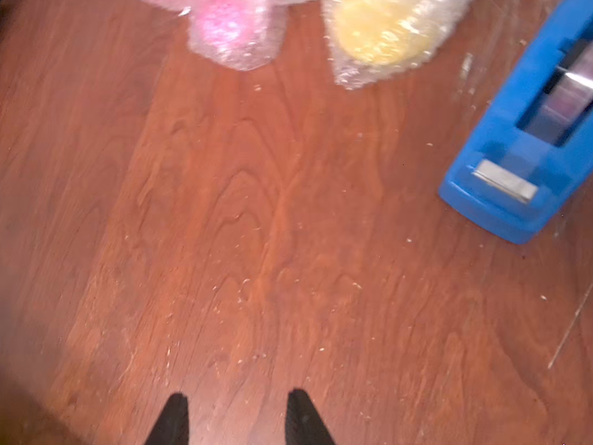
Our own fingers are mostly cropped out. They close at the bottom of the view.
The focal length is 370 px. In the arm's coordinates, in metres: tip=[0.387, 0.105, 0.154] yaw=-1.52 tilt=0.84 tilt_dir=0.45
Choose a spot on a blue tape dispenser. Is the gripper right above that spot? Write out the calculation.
Blue tape dispenser: pixel (575, 106)
Going straight down, the gripper lands at: (347, 364)
Gap right in the picture ≈ 0.117 m
Gap up in the picture ≈ 0.112 m
Picture right, in the arm's axes = (cos(yaw), sin(yaw)) = (cos(-1.52), sin(-1.52)) = (0.051, -0.999)
Picture up, in the arm's axes = (-sin(yaw), cos(yaw)) = (0.999, 0.051)
Move = gap right * picture right + gap up * picture up = 0.117 * (0.051, -0.999) + 0.112 * (0.999, 0.051) = (0.118, -0.111) m
Target = tip + move = (0.387, 0.105) + (0.118, -0.111) = (0.505, -0.006) m
Length of the move = sqrt(0.118^2 + (-0.111)^2) = 0.162 m
Lined up (within 0.02 m)? 0.162 >= 0.02, so no
